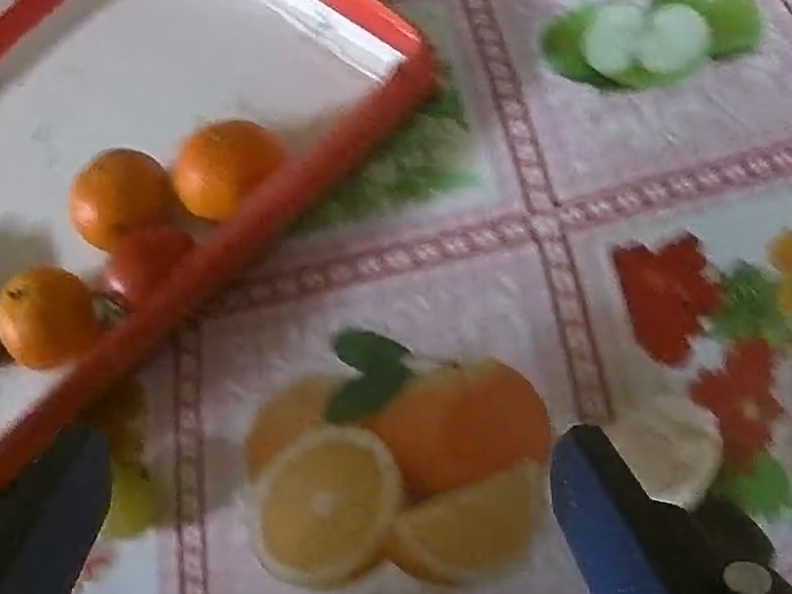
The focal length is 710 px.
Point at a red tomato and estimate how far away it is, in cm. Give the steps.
Pixel: (147, 254)
Edges: (111, 297), (173, 226)
Size in the image = √((173 - 111)² + (297 - 226)²) = 94 px
True size ≈ 3.0 cm
Distance = focal length × true size / size in the image = 710 × 3.0 / 94 = 22.7 cm
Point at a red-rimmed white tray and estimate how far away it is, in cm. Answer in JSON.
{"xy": [185, 17], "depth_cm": 30.7}
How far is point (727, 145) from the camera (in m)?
0.20
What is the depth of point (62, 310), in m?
0.21
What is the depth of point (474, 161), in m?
0.23
